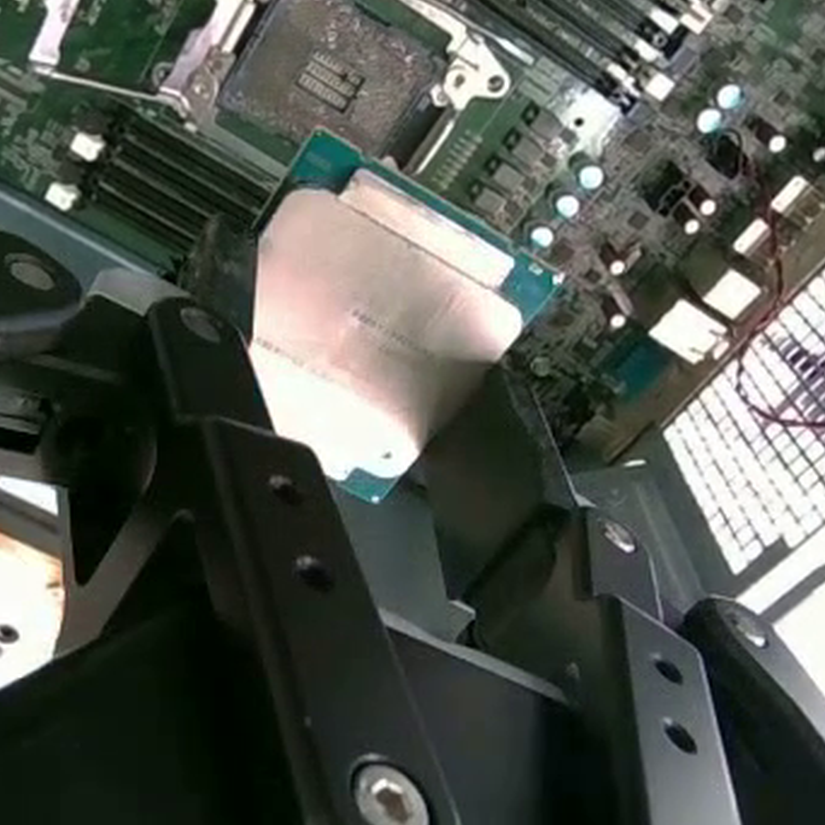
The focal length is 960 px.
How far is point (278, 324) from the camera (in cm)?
14.6
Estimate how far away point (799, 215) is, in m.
0.32
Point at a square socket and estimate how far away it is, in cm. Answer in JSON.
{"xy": [331, 59], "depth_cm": 31.1}
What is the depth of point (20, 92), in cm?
32.4
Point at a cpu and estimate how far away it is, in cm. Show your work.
Location: (389, 326)
Edge pixels: (253, 245), (468, 393)
Span in pixels = sqrt((468 - 253)**2 + (393 - 245)**2) = 261 px
Actual span ~ 4.1 cm
Distance = focal length * actual span / span in pixels = 960 * 4.1 / 261 = 15.1 cm
